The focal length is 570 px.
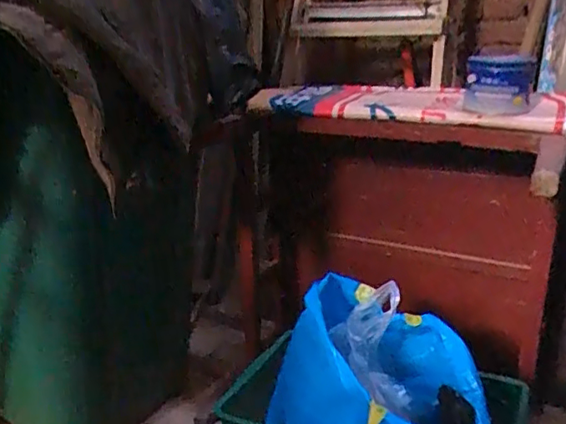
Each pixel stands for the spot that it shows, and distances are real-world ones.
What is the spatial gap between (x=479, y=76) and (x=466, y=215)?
37.7cm

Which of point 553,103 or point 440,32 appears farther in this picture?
point 440,32

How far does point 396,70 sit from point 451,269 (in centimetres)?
73.2

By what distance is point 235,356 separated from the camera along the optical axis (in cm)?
144.9

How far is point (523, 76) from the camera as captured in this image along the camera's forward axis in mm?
964

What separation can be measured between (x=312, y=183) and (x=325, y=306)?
1.408ft

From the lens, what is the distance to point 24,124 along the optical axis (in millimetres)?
859

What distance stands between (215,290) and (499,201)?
3.097 ft

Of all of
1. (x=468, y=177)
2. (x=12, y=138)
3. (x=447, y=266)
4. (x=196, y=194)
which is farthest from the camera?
(x=196, y=194)

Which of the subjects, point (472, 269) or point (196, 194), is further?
point (196, 194)

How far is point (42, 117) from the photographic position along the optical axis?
0.842m

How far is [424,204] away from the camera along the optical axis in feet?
4.343

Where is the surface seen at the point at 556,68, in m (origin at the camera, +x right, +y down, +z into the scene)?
(0.627, -0.328, 1.311)

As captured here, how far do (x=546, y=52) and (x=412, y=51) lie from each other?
483 millimetres

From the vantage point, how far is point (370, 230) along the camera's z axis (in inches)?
56.92

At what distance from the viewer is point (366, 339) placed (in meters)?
0.927

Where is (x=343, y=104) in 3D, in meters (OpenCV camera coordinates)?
(0.122, -0.217, 1.155)

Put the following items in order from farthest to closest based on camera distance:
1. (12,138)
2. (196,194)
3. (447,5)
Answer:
(196,194), (447,5), (12,138)

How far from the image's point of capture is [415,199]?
131.9 centimetres

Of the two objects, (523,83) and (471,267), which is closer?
(523,83)

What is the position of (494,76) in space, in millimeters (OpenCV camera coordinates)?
(362, -232, 979)

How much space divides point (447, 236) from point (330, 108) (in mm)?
445

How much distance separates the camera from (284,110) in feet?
3.849
